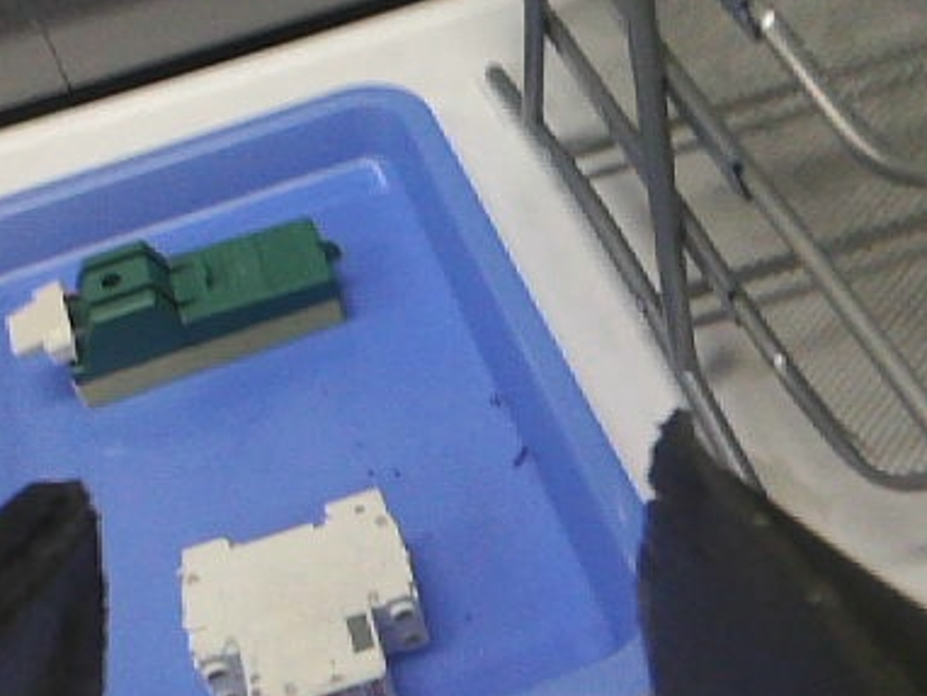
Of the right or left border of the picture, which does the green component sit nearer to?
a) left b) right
a
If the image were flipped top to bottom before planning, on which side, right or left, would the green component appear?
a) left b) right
a
